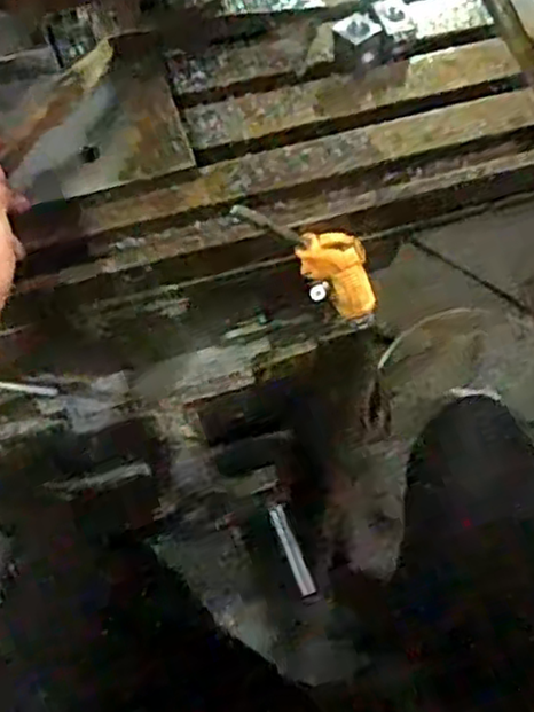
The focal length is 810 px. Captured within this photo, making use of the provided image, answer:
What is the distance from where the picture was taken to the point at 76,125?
515 mm

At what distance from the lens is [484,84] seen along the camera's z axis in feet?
1.914

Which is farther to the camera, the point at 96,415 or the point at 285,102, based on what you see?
the point at 96,415

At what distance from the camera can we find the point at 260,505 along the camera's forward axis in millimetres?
692

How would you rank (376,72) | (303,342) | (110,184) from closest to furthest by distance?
(110,184), (376,72), (303,342)

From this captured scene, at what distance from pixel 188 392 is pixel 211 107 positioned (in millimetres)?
242

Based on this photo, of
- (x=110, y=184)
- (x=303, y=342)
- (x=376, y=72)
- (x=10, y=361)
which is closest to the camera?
(x=110, y=184)

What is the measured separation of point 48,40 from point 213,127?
0.402 feet

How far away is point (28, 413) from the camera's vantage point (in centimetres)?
66.4

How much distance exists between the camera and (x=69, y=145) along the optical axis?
51.4 centimetres

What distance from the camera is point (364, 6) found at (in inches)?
22.40

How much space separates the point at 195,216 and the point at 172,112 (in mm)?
71

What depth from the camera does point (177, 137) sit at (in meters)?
0.526

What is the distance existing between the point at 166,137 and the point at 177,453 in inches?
11.11

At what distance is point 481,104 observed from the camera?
21.98 inches

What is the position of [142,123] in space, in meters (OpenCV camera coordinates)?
(-0.082, -0.153, 0.523)

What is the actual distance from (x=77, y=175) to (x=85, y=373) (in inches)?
7.88

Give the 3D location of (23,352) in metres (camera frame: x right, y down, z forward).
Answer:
(-0.189, -0.004, 0.637)

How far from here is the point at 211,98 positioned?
1.860ft

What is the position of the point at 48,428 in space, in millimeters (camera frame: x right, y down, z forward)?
(-177, 57, 670)

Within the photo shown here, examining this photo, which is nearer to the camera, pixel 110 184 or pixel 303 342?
pixel 110 184

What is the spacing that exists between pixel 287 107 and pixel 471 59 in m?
0.150
